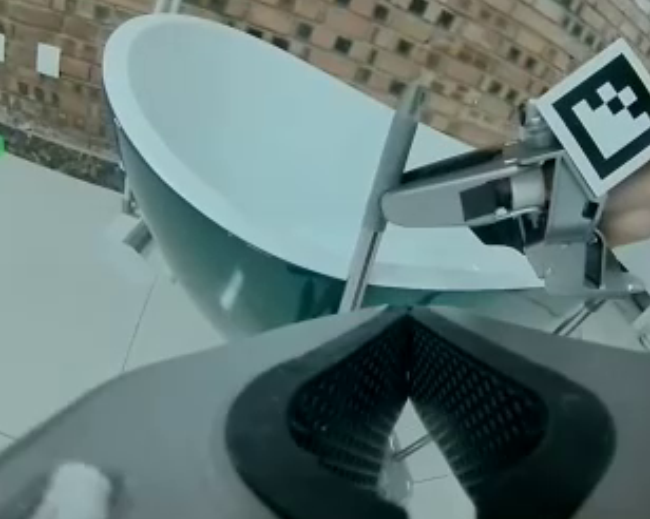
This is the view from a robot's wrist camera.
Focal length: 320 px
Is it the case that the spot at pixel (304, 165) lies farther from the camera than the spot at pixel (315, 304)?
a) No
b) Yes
b) Yes

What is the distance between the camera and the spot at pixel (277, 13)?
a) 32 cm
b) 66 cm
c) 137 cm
b) 66 cm

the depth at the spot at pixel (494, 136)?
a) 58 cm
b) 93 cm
b) 93 cm

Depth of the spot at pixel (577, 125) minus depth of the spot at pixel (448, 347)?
3 cm

